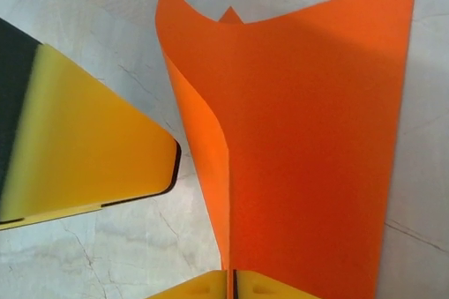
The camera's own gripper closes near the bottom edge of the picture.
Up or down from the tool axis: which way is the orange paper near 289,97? Move up.
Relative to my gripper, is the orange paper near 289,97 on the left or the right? Should be right.
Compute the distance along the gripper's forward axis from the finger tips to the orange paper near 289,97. 4.0 cm ahead.
